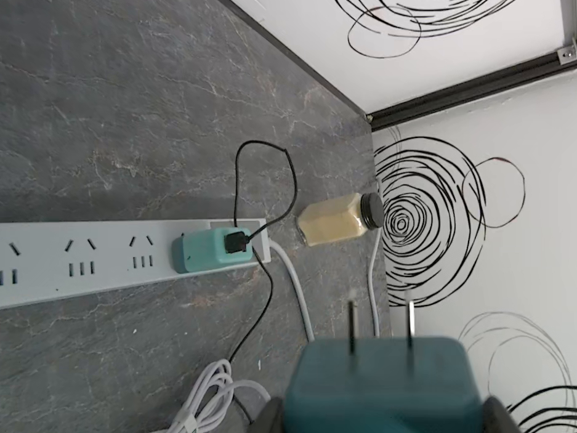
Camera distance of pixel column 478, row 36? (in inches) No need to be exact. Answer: 24in
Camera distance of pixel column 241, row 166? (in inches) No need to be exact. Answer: 19in
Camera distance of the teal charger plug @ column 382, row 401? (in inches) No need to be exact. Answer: 3in
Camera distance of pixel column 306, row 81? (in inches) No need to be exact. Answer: 25in
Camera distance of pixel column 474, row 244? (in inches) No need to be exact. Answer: 28in
